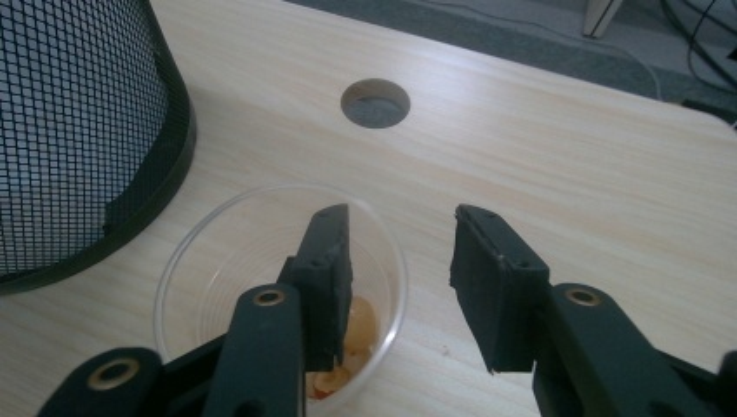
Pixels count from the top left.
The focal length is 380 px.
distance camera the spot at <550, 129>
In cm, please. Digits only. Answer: 26.6
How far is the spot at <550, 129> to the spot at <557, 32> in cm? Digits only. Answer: 129.9
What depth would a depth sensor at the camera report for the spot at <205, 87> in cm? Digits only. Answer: 28.1
